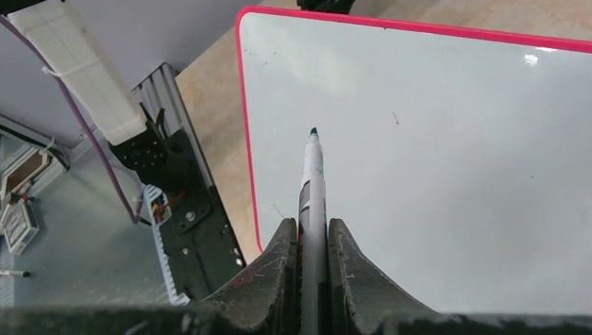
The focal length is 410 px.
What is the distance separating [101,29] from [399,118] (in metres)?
0.69

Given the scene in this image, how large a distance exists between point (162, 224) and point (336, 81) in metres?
0.45

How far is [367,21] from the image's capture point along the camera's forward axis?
0.29 metres

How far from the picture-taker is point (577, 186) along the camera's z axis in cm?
22.4

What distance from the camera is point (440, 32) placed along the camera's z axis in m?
0.27

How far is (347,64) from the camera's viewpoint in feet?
1.02

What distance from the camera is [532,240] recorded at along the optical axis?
0.25 metres

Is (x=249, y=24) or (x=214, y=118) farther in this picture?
(x=214, y=118)

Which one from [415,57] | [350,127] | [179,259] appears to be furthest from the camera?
[179,259]

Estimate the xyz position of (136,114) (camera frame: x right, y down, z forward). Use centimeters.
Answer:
(-21.0, -7.0, 55.9)

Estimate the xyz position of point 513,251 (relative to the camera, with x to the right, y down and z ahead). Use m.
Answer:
(0.143, 0.055, 0.257)

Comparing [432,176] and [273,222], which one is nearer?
[432,176]

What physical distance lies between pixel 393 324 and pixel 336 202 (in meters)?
0.34

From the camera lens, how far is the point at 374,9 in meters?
0.63

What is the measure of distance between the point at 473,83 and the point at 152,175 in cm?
50.7

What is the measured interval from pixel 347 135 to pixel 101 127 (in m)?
0.36

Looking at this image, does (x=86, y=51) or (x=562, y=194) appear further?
(x=86, y=51)

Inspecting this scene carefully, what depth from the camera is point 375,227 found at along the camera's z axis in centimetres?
34.5

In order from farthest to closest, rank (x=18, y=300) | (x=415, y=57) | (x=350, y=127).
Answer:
(x=18, y=300)
(x=350, y=127)
(x=415, y=57)

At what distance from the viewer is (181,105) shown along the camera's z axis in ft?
2.59

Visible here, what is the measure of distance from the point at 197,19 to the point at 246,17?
0.51 m

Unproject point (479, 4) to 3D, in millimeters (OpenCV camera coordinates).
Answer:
(249, -222, 536)

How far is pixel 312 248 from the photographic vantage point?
0.364 ft
